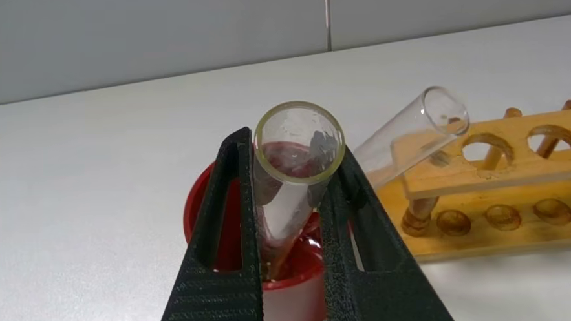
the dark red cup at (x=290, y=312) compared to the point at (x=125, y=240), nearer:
The dark red cup at (x=290, y=312).
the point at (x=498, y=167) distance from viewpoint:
21.0 cm.
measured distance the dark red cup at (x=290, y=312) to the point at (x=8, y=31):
36.0 cm.
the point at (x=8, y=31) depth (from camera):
35.9 cm.
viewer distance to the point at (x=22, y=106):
41.7 cm.
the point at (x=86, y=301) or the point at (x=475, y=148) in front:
The point at (x=86, y=301).
